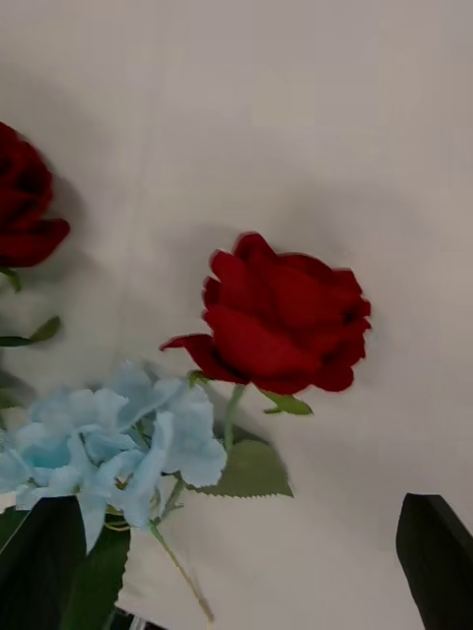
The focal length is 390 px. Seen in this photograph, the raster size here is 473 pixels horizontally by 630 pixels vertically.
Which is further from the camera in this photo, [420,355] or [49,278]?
[49,278]

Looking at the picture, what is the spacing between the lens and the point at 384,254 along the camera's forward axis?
0.647ft

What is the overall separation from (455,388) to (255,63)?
200mm

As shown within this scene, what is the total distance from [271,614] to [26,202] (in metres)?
0.406

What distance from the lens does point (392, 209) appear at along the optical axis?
18.7 centimetres

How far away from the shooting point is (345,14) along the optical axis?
0.523ft

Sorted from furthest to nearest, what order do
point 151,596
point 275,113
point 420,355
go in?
1. point 151,596
2. point 420,355
3. point 275,113

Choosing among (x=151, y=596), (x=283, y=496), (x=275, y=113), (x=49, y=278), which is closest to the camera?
(x=275, y=113)

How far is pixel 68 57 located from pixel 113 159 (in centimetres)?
5.2

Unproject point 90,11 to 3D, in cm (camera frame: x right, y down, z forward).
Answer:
(-6.7, -14.5, 18.2)

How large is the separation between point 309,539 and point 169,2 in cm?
35.6

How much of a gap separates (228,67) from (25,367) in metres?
0.252

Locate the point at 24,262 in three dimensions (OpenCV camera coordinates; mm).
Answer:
(-122, -32, 227)

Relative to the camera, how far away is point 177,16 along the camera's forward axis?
0.571 feet

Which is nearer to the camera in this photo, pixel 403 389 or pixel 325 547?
pixel 403 389

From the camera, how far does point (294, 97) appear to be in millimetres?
177

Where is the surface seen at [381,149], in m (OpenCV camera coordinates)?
(0.069, -0.077, 0.177)

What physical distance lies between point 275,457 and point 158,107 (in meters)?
0.230

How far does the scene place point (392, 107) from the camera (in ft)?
0.556

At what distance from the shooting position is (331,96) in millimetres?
173

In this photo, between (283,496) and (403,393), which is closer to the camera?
(403,393)

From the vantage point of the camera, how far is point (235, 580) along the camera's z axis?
35.2 centimetres

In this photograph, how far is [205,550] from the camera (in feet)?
1.127
